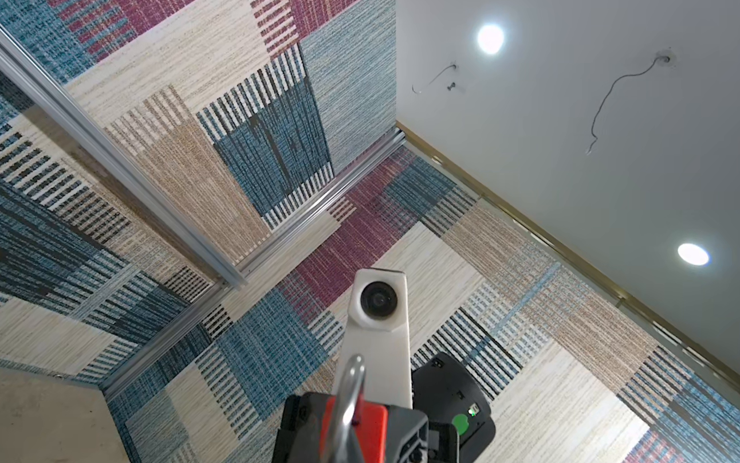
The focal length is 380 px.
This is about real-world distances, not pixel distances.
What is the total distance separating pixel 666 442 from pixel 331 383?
609mm

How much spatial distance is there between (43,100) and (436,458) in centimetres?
51.2

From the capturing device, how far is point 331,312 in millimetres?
885

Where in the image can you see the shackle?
(353, 392)

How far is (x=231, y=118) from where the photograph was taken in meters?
0.654

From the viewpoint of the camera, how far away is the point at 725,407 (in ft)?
2.463

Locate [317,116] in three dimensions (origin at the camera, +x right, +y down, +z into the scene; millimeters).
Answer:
(-116, -226, 800)

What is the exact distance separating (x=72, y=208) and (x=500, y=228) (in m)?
0.843

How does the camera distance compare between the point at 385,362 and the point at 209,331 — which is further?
the point at 209,331

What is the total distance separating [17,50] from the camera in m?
0.362

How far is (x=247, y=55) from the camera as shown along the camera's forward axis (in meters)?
0.599

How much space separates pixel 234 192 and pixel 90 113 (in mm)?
310

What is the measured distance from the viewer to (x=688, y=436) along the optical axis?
0.735 metres

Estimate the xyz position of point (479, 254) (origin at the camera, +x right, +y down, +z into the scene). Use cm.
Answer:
(24.0, 4.7, 90.1)

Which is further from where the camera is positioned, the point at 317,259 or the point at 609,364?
the point at 317,259

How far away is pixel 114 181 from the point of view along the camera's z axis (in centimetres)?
57.8

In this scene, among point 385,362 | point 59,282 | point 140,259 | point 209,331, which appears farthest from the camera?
point 209,331

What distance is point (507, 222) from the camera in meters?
0.928
